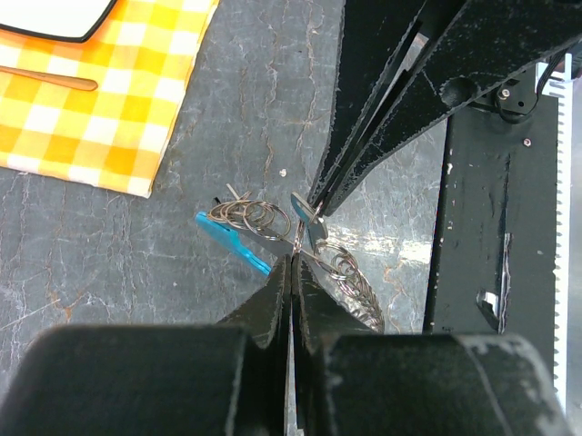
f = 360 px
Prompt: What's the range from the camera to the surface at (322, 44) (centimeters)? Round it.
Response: 36 cm.

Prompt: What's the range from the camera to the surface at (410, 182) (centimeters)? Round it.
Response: 34 cm.

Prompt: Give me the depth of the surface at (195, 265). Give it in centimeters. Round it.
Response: 30 cm.

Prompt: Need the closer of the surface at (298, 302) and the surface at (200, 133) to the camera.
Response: The surface at (298, 302).

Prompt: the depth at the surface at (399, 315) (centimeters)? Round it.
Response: 31 cm.

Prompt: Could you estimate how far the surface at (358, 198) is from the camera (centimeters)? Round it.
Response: 33 cm.

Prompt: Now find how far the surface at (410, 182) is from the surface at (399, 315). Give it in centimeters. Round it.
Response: 12 cm.

